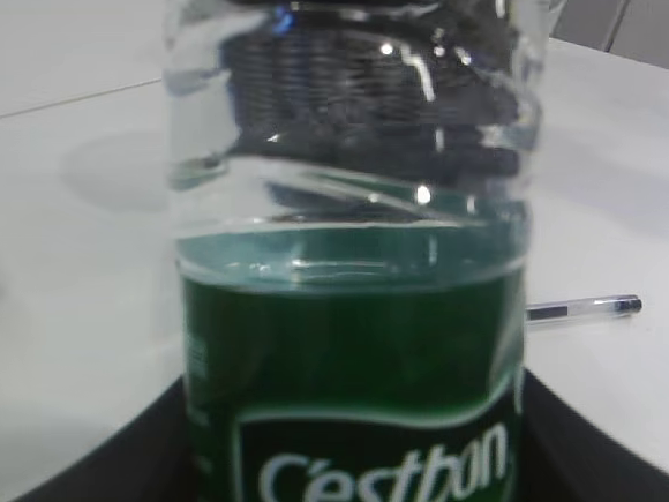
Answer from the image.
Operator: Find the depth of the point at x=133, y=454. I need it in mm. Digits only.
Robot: 79
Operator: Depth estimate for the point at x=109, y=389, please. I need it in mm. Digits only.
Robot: 151
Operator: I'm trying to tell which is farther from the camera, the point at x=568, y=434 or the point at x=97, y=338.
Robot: point at x=97, y=338
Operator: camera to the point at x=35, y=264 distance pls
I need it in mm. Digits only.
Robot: 184
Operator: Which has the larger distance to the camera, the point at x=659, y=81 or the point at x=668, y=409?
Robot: point at x=659, y=81
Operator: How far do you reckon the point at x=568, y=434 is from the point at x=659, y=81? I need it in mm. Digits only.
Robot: 540
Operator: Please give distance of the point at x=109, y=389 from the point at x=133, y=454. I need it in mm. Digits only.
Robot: 79
